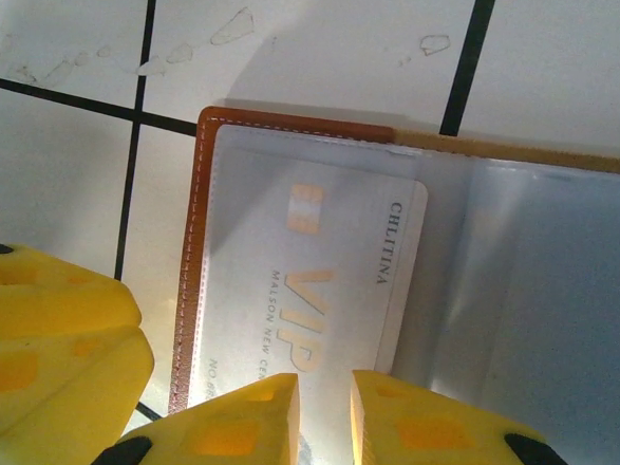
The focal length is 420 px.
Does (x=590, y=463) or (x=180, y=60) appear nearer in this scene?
(x=590, y=463)

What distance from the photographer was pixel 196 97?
125 mm

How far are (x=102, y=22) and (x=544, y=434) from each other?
17.3cm

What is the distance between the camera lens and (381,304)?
0.093 meters

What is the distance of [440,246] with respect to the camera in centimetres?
8.7

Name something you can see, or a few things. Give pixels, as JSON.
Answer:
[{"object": "clear sleeve", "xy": [526, 299]}]

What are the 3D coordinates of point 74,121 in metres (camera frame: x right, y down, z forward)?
(-0.087, -0.041, 0.155)

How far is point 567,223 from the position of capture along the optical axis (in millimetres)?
77

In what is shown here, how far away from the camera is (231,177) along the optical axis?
0.112 metres

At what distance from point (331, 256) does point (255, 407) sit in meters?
0.039

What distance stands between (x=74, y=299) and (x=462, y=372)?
9.5cm

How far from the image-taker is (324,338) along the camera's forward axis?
101 millimetres

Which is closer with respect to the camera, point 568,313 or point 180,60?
point 568,313

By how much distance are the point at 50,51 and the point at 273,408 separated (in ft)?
0.526

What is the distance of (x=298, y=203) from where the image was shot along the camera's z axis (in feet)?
0.334

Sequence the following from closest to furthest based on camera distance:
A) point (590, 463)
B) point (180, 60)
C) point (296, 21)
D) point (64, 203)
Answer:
point (590, 463) < point (296, 21) < point (180, 60) < point (64, 203)

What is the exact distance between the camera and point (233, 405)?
2.91 inches

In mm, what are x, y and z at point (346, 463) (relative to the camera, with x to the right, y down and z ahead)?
(9, 56, 100)
